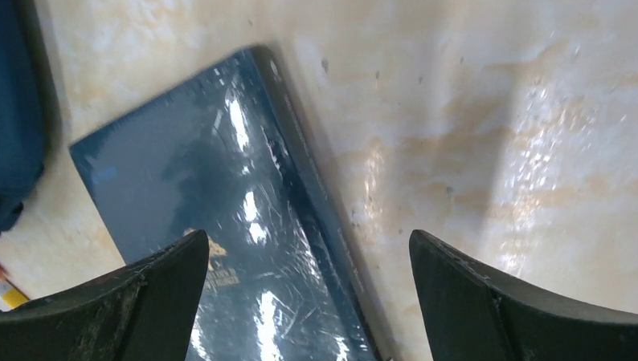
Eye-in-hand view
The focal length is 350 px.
Question: Estimate the distance between the camera and point (398, 58). Report lengths in metres.
Answer: About 0.15 metres.

Question: Compare the depth of point (456, 355) and point (225, 293); which is closer to the camera?
Answer: Point (456, 355).

Question: does point (498, 62) exceed 0.3 metres in distance from the camera
Answer: No.

